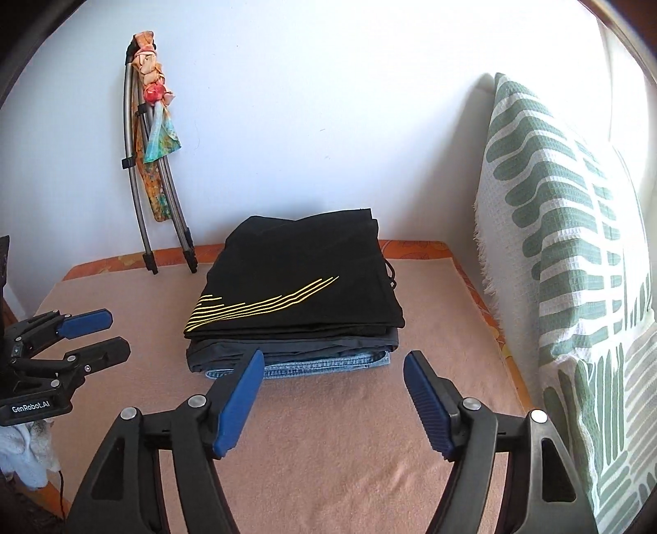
<question>Camera-to-point <165, 208> range?</question>
<answer>That's 16.1 inches.</answer>
<question>Tell me if the dark grey garment @ <288, 347> is beyond 4 inches from the camera.</question>
<answer>yep</answer>
<question>Please report the distance between the lens and point <260, 372>.</question>
<answer>The camera is 4.0 inches from point <260, 372>.</answer>
<question>I want to know how far point <423, 448> is from the camera.</question>
<answer>Looks like 7.9 inches.</answer>
<question>I'd like the distance from the camera to point <483, 138>.</question>
<answer>15.4 inches from the camera.</answer>
<question>In the actual world, the dark grey garment @ <288, 347> is how far from point <165, 208>?</question>
<answer>About 16.2 inches.</answer>
<question>Please tell me whether point <320, 155> or point <411, 449> is farther from the camera.</question>
<answer>I'd go with point <320, 155>.</answer>
